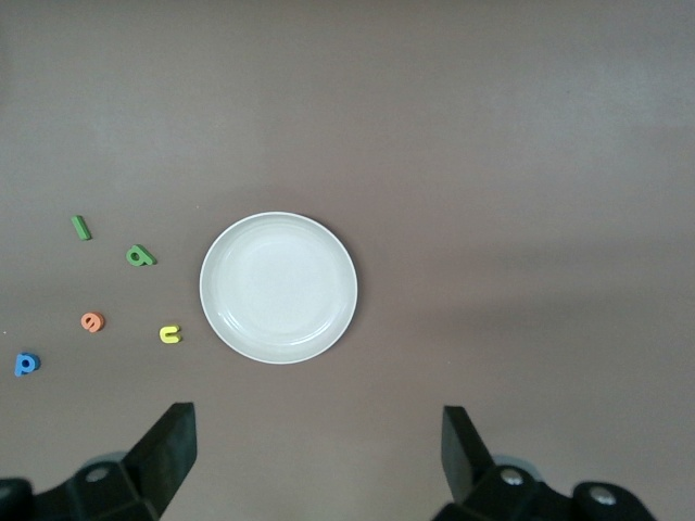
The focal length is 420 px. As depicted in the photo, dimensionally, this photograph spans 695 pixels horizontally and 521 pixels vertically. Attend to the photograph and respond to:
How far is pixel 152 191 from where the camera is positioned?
53.0 cm

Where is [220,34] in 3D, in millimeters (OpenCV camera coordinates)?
(-153, -270, 494)

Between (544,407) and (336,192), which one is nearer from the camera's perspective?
(336,192)

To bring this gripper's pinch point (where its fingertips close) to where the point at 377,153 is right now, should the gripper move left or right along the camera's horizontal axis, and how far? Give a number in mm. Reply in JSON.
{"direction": "right", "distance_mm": 44}

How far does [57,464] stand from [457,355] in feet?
1.972

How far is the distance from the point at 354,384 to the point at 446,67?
0.426 meters

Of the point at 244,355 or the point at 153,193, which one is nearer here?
the point at 153,193

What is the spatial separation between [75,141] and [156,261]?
6.92 inches

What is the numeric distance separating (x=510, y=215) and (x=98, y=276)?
545 millimetres

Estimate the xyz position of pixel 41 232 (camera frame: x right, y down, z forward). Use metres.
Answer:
(-0.401, -0.038, 0.541)

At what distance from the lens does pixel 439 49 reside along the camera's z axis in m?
0.497

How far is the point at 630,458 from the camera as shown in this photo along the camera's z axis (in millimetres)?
604

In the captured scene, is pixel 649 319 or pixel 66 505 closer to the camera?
pixel 66 505

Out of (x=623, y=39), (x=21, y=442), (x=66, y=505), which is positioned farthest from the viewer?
(x=21, y=442)

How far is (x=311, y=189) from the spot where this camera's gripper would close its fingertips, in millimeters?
398

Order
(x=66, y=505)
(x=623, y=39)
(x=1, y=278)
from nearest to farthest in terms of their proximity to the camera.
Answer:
(x=66, y=505), (x=623, y=39), (x=1, y=278)

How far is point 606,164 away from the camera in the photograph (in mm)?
524

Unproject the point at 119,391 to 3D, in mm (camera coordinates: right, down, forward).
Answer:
(-324, 182, 587)

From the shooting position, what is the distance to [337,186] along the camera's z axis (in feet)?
1.737

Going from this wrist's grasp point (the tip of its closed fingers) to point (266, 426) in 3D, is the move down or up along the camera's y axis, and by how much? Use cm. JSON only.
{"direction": "down", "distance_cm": 17.4}

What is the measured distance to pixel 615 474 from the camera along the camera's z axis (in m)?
0.609

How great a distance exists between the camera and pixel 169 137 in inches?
20.36

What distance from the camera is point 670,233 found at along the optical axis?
1.775 feet

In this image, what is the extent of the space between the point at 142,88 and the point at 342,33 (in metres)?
0.250

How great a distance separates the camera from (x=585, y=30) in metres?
0.494

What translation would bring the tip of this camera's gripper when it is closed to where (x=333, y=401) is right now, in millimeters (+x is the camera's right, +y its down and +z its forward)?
(-12, 135, 424)

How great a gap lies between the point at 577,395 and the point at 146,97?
0.692 m
